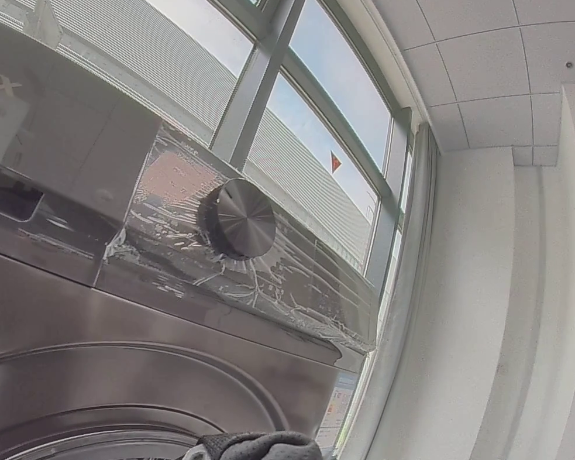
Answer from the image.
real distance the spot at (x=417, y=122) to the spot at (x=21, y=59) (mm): 3023
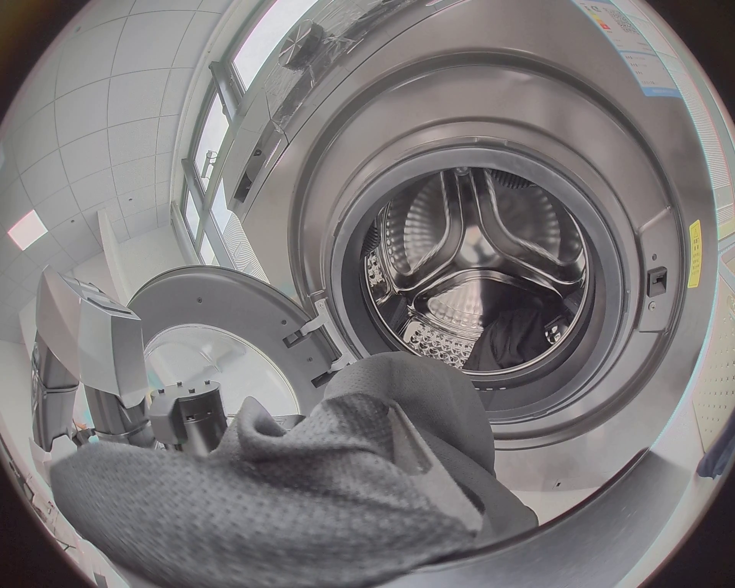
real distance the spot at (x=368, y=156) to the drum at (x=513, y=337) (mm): 365
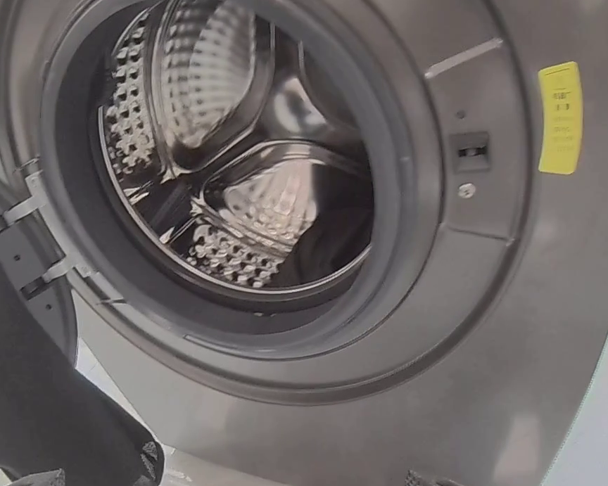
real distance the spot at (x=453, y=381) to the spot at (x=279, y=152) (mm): 390
